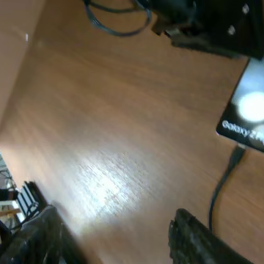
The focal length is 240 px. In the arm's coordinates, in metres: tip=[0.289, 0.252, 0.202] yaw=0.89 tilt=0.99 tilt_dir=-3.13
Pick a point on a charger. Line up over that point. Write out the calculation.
Charger: at (237, 155)
Going straight down, the gripper lands at: (261, 205)
Error right in the picture ~ -0.016 m
Error up in the picture ~ 0.055 m
Picture right, in the arm's axes = (cos(yaw), sin(yaw)) = (cos(0.89), sin(0.89)) = (0.629, 0.777)
Picture up, in the arm's axes = (-sin(yaw), cos(yaw)) = (-0.777, 0.629)
Move = error right * picture right + error up * picture up = -0.016 * (0.629, 0.777) + 0.055 * (-0.777, 0.629) = (-0.053, 0.022) m
New position = tip + move = (0.289, 0.252) + (-0.053, 0.022) = (0.236, 0.274) m
Length of the move = sqrt((-0.053)**2 + 0.022**2) = 0.057 m
Lined up before the move (within 0.02 m)? 0.057 >= 0.02, so no
